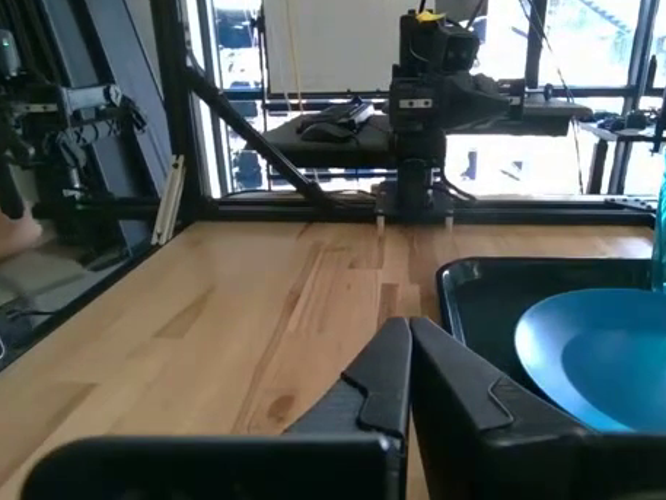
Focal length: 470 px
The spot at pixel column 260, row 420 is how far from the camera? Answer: 34.6 cm
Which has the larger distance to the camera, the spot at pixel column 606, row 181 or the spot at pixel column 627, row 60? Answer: the spot at pixel column 627, row 60
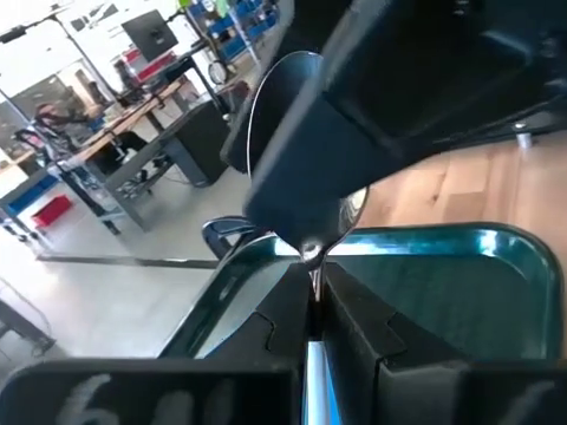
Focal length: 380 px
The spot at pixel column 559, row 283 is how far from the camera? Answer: 25.6 cm
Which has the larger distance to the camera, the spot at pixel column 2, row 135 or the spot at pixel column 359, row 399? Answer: the spot at pixel column 2, row 135
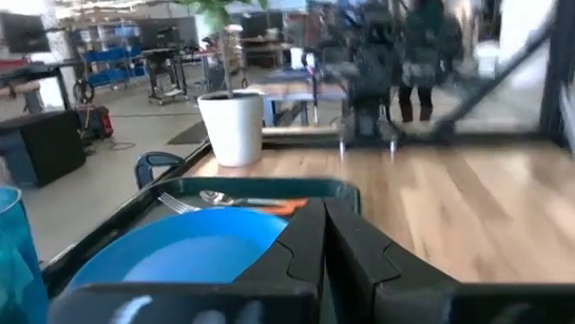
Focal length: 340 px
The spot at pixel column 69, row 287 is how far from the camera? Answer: 35.4 cm
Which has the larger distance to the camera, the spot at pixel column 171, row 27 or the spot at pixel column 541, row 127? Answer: the spot at pixel column 171, row 27
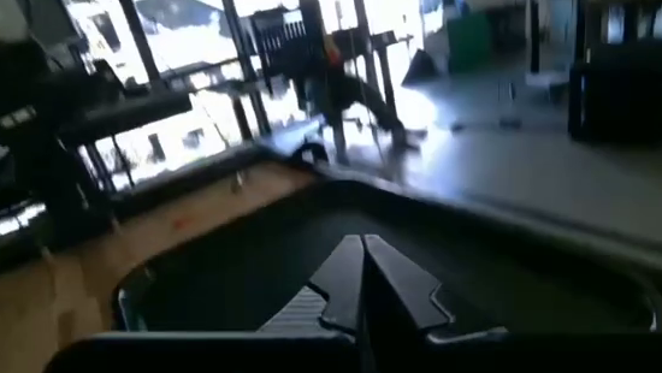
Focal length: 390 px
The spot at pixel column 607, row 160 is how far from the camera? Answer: 228.0 cm
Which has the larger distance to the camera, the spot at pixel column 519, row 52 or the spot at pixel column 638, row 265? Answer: the spot at pixel column 519, row 52
